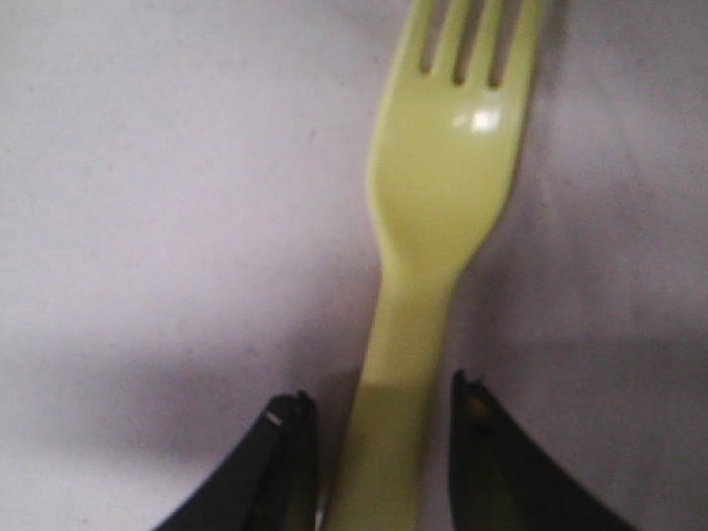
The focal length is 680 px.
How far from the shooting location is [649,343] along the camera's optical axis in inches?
4.82

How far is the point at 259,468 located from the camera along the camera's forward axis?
88 millimetres

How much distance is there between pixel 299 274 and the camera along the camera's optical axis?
0.431 feet

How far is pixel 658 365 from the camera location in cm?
12.1

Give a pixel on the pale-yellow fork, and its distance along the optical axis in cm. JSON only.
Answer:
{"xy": [450, 176], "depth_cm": 12.0}

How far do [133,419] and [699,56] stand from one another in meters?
0.12

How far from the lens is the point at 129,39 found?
0.411 ft

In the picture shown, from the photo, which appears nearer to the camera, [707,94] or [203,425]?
[707,94]

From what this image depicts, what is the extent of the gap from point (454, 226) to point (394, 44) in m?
0.04

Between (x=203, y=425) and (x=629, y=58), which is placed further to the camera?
(x=203, y=425)

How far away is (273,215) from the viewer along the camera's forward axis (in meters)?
0.13

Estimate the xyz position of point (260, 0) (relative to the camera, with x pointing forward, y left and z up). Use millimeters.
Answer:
(123, 17, 48)

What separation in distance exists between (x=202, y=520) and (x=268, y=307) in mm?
59

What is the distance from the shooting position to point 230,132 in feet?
0.42

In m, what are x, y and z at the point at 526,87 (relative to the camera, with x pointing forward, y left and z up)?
(0.118, -0.030, 0.031)

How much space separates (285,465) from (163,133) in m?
0.07

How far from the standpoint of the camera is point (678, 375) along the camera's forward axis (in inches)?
4.70
